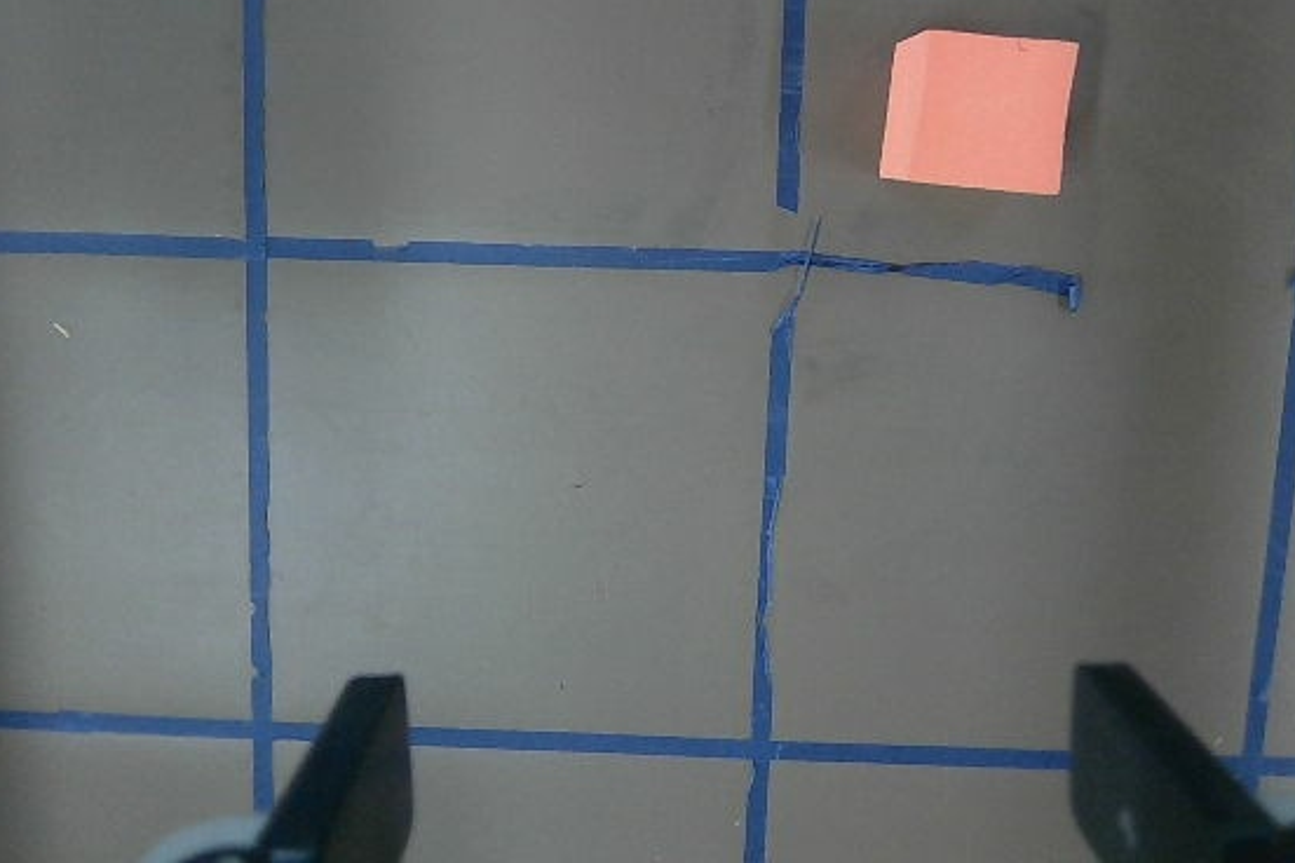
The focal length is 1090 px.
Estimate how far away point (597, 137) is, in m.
0.49
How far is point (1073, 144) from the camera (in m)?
0.48
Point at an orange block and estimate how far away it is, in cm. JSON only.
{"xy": [977, 113], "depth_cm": 42.3}
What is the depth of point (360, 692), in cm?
14.0
